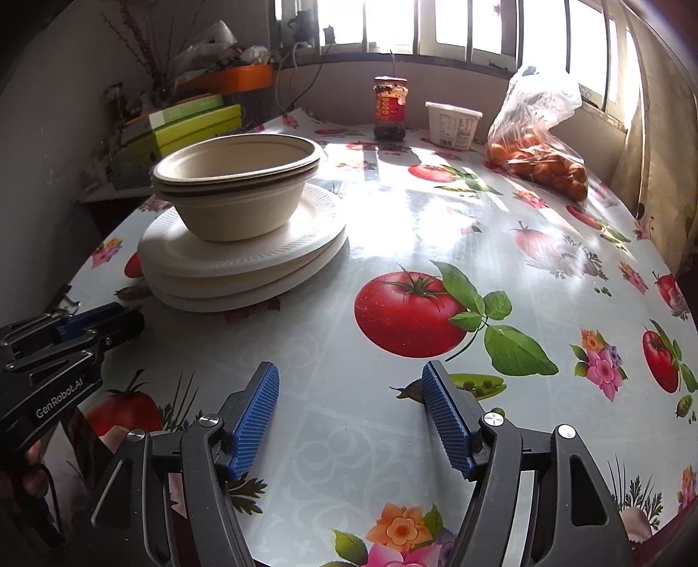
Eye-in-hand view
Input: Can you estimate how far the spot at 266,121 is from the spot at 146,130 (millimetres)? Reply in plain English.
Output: distance from the spot at 146,130 to the spot at 266,121 is roughly 423 millimetres
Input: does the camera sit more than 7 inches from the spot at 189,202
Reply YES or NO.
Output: NO
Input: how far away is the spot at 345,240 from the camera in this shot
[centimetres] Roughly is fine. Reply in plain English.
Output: Relative to the camera, the spot at 345,240 sits at a depth of 21 centimetres.
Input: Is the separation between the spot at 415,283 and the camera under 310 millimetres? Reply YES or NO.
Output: YES
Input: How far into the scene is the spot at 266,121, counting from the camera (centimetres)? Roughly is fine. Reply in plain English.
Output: From the lens, the spot at 266,121 is about 70 centimetres away.
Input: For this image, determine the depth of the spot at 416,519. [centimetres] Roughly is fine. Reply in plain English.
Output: From the lens, the spot at 416,519 is about 8 centimetres away.
